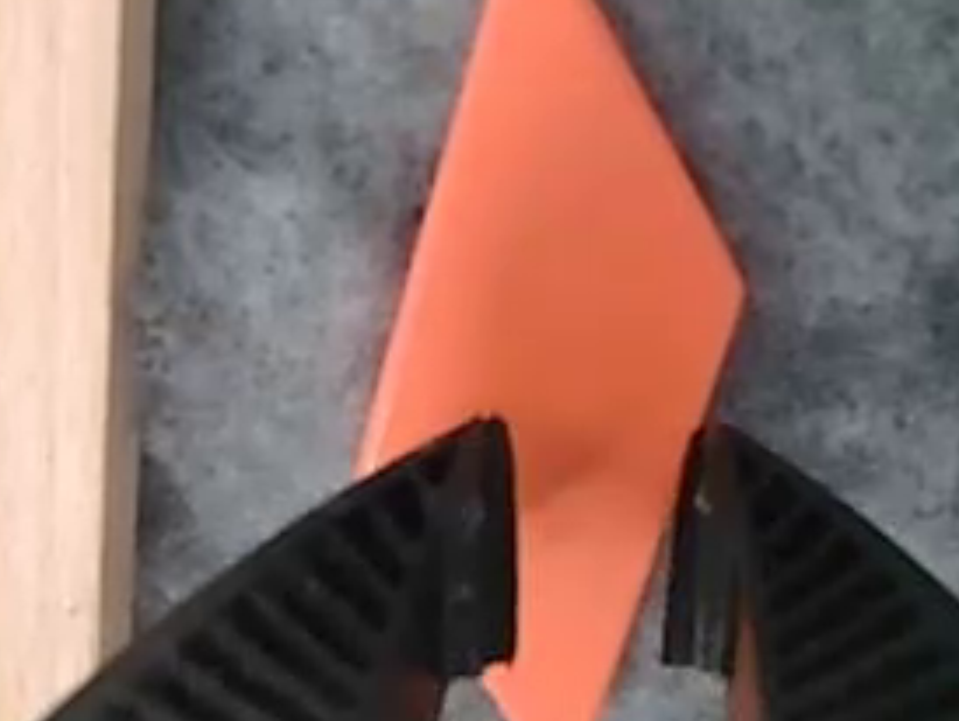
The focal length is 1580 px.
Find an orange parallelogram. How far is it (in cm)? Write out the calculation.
Pixel: (565, 208)
Opposite edges: (401, 301), (714, 390)
Apparent size = sqrt((714 - 401)^2 + (390 - 301)^2) = 325 px
Real size: about 2.6 cm
Depth = focal length * real size / apparent size = 1580 * 2.6 / 325 = 12.6 cm
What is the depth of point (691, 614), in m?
0.119
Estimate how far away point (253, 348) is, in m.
0.137
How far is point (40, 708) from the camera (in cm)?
13.6
